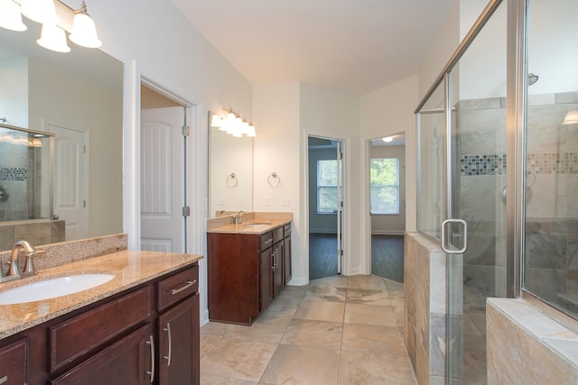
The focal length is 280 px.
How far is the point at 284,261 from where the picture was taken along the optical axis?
11.0ft

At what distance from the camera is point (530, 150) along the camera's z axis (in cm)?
105

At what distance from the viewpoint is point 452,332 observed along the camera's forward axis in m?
1.62

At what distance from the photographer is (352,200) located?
421 cm

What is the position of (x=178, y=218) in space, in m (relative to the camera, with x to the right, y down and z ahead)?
(-1.01, 0.24, 2.58)

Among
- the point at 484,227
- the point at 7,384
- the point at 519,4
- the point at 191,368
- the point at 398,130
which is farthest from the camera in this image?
the point at 398,130

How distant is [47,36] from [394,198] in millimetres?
7888

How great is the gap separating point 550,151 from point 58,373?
7.50 ft

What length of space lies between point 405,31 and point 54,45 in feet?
8.82

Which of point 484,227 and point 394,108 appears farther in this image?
point 394,108

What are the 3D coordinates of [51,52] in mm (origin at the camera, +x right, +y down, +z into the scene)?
(-1153, -681, 1377)

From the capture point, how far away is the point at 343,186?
4.20 metres

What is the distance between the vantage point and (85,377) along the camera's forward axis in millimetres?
907

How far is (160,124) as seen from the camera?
2615 mm

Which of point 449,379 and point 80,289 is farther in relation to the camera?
point 449,379

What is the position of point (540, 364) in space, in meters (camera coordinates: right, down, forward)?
(0.61, 0.42, 0.69)

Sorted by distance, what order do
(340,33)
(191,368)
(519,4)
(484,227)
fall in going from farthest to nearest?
(340,33), (484,227), (191,368), (519,4)

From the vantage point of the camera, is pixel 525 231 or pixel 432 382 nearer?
pixel 525 231

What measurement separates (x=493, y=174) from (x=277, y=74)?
2.67 meters

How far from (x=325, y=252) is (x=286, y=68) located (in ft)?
12.2

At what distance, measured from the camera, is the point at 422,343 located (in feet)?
5.76

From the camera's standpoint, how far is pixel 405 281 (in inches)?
90.7

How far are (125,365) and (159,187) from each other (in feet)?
5.89
